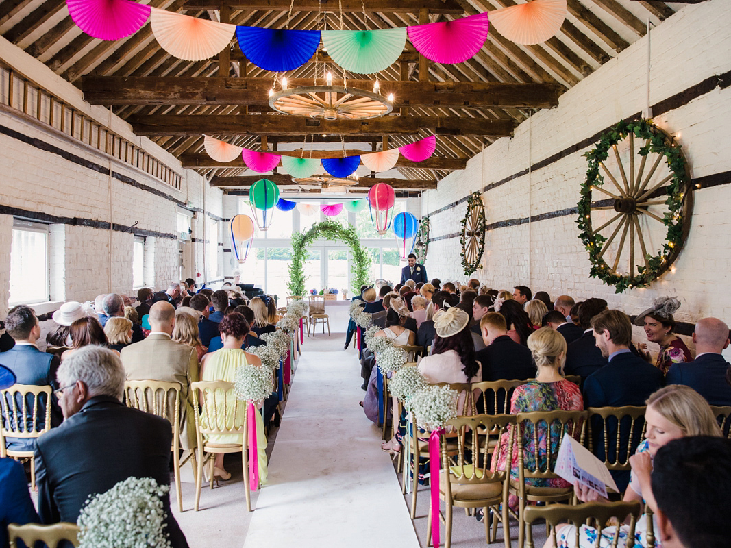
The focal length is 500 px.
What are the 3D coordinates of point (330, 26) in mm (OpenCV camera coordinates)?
(-656, -4629, 9373)

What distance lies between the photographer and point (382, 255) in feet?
56.2

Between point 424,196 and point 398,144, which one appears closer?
point 398,144

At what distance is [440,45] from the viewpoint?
14.2 feet

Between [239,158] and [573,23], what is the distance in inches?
349

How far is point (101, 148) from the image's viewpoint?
7.04 meters

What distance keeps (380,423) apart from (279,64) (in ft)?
11.2

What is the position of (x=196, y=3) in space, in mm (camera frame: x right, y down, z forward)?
(-2120, -3383, 6249)

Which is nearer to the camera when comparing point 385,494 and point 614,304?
point 385,494

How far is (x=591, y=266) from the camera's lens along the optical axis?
5776mm

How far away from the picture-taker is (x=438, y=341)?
3.47m

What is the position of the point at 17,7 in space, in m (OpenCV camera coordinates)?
(-3.21, -2.46, 4.57)

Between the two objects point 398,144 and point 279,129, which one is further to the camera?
point 398,144

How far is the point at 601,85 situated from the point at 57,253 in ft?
21.8

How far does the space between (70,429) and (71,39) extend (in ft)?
18.4

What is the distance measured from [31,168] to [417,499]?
16.8 ft

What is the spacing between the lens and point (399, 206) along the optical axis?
671 inches

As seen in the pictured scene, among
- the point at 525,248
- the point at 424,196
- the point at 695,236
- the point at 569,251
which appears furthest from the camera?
the point at 424,196

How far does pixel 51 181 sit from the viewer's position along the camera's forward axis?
226 inches

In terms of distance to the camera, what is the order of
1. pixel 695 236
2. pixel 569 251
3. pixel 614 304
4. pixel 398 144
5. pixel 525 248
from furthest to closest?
1. pixel 398 144
2. pixel 525 248
3. pixel 569 251
4. pixel 614 304
5. pixel 695 236

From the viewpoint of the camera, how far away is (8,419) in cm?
306

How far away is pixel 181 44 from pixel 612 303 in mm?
4893

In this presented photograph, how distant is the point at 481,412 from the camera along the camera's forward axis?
3228 mm
